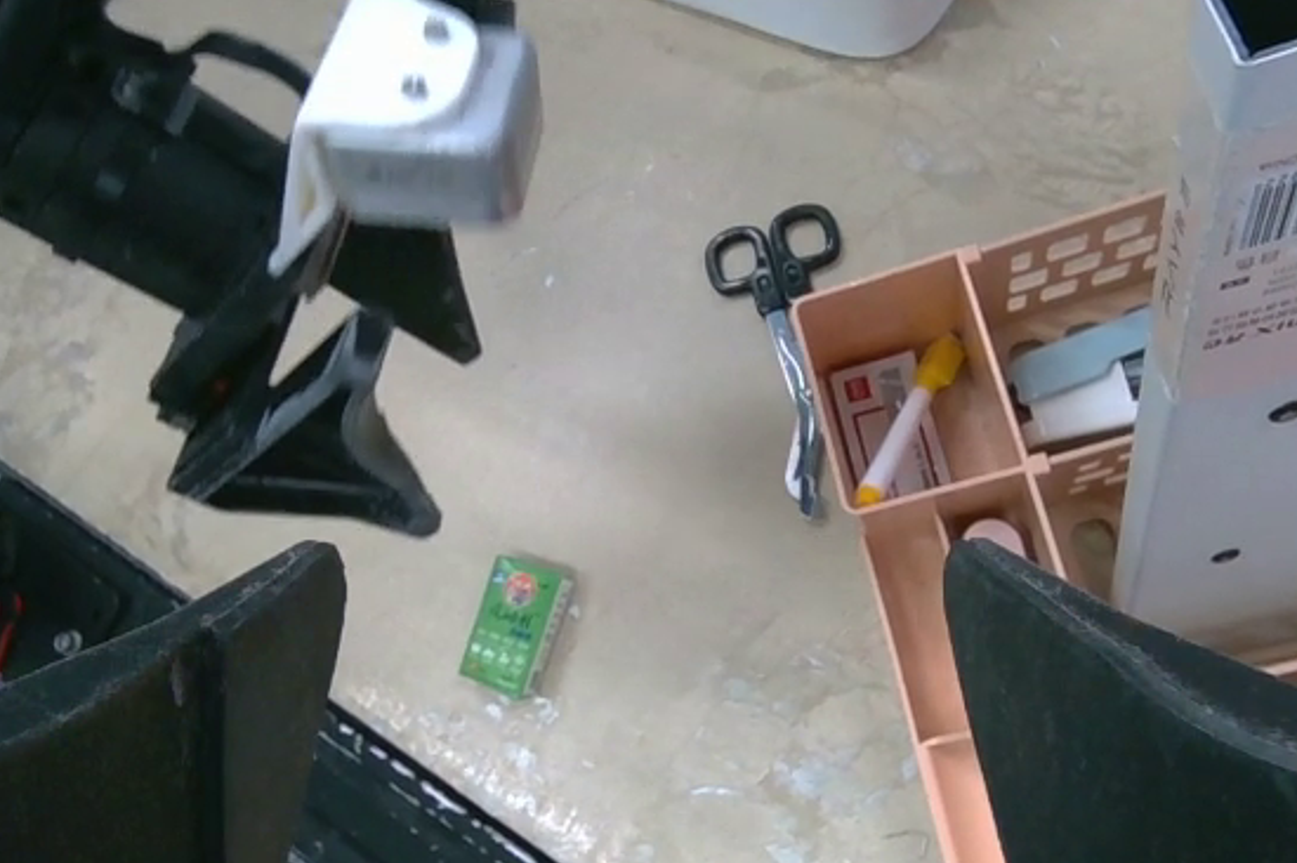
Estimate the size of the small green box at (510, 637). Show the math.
True span ≈ 5.9 cm
Edge pixels: (491, 687), (541, 562)
Span in pixels = √((541 - 491)² + (687 - 562)²) = 135 px
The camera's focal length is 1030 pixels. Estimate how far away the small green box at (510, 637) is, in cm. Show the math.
Depth = focal length · true span / span in pixels = 1030 · 5.9 / 135 = 45.0 cm
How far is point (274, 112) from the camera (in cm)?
59.8
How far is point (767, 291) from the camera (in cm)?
47.7
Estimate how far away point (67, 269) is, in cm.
61.8
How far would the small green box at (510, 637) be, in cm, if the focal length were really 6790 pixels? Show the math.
Depth = focal length · true span / span in pixels = 6790 · 5.9 / 135 = 296.7 cm
